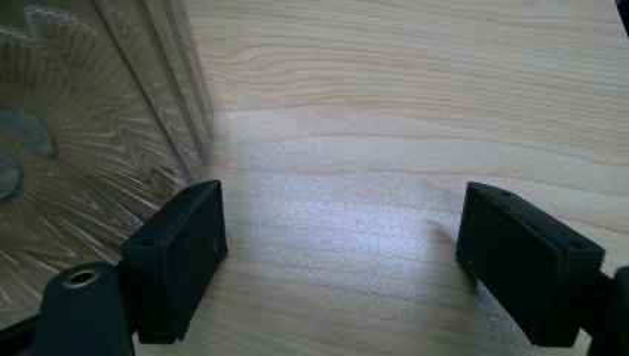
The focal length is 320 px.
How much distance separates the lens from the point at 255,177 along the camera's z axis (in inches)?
4.60

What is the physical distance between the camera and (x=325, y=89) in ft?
0.453

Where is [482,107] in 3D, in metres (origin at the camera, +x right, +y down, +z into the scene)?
(0.071, -0.029, 0.134)

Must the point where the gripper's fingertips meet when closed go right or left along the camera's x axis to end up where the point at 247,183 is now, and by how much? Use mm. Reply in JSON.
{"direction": "left", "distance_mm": 33}

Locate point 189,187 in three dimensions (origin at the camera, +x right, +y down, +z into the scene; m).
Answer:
(-0.033, 0.003, 0.084)

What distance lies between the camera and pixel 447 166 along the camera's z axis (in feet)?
0.394

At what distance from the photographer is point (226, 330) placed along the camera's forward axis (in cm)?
9.2

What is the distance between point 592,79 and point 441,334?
135mm

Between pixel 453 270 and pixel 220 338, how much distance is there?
73 millimetres

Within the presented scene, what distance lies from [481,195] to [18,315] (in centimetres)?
11.6

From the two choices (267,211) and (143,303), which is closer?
(143,303)

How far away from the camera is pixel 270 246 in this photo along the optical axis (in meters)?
0.104

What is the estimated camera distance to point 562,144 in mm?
126

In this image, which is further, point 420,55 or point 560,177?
point 420,55

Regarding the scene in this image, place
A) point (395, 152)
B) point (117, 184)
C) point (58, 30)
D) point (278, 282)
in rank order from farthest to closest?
point (395, 152) > point (278, 282) > point (117, 184) > point (58, 30)

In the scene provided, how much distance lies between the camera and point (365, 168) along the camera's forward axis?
119 millimetres

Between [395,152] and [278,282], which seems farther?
[395,152]

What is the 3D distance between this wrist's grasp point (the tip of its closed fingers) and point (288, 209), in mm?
18

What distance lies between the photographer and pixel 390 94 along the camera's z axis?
13.7 cm

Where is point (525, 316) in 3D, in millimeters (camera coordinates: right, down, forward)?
(45, 30, 68)

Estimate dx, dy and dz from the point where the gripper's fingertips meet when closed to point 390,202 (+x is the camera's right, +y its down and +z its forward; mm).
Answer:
(18, 2, 0)

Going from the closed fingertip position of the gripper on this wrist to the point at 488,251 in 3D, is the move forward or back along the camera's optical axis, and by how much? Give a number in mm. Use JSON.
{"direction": "back", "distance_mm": 33}

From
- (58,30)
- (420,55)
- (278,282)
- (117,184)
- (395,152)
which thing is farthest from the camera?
(420,55)

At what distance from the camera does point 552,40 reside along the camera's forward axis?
156 mm

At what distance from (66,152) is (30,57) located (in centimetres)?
2.2

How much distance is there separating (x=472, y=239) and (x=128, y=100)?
8.9 cm

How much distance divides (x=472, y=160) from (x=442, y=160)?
0.037ft
